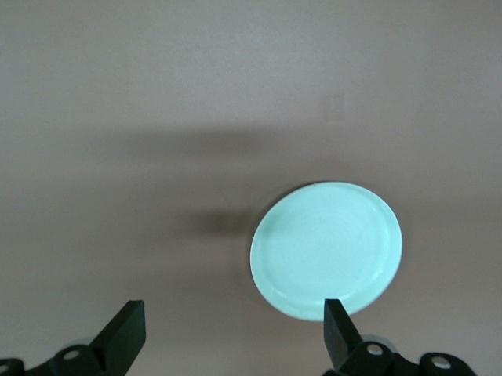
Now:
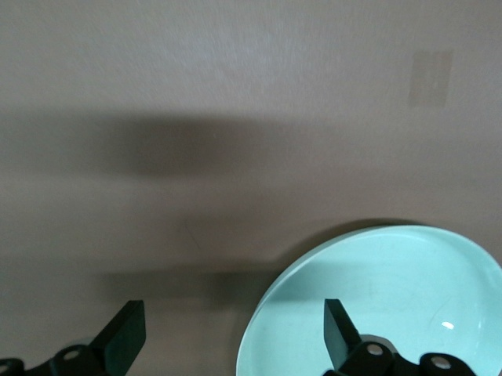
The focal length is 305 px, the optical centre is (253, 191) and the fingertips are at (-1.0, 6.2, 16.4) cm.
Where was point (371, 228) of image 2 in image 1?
[313, 185]
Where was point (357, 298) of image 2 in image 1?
[313, 226]
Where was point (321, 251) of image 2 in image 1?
[287, 199]
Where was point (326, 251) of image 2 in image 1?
[290, 199]
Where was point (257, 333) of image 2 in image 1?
[259, 249]
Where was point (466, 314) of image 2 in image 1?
[379, 231]
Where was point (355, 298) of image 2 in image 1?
[312, 226]
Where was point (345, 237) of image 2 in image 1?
[299, 191]
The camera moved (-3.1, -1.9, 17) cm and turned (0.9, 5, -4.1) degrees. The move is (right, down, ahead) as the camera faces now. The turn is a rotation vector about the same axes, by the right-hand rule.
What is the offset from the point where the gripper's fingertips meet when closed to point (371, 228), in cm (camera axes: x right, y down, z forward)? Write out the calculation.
Match in image 1: (313, 185)
Lens distortion: small
With the camera's turn undone = (313, 185) rotated by (-0.9, -5, 4.1) degrees = (286, 193)
Shift in x = 286 - 371 = -85 px
Pixels from centre = 286 - 253 = 33 px
Depth = (focal length * move right - pixels from centre * move ahead) / shift = (305 * (-3.1) - 33 * 17) / (-85) = (-945.5 - 561) / (-85) = -1506.5 / (-85) = 17.7 cm
Right of the camera = (x - centre x) * depth / focal length = (371 - 253) * 17.7 / 305 = 6.8 cm
Down from the camera = (y - centre y) * depth / focal length = (228 - 191) * 17.7 / 305 = 2.1 cm
From the fingertips = (right, down, depth) - fingertips = (6.8, 2.1, 17.7) - (-1.0, 6.2, 16.4) = (7.8, -4.1, 1.3) cm
Between the fingers? no
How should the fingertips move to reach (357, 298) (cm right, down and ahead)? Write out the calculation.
Match in image 1: (313, 226)
Lens distortion: small
With the camera's turn undone = (313, 226) rotated by (-0.9, -5, 4.1) degrees = (283, 234)
Shift in x = 283 - 357 = -74 px
Pixels from centre = 283 - 253 = 30 px
Depth = (focal length * move right - pixels from centre * move ahead) / shift = (305 * (-3.1) - 30 * 17) / (-74) = (-945.5 - 510) / (-74) = -1455.5 / (-74) = 19.7 cm
Right of the camera = (x - centre x) * depth / focal length = (357 - 253) * 19.7 / 305 = 6.7 cm
Down from the camera = (y - centre y) * depth / focal length = (298 - 191) * 19.7 / 305 = 6.9 cm
From the fingertips = (right, down, depth) - fingertips = (6.7, 6.9, 19.7) - (-1.0, 6.2, 16.4) = (7.7, 0.7, 3.3) cm
Between the fingers? no
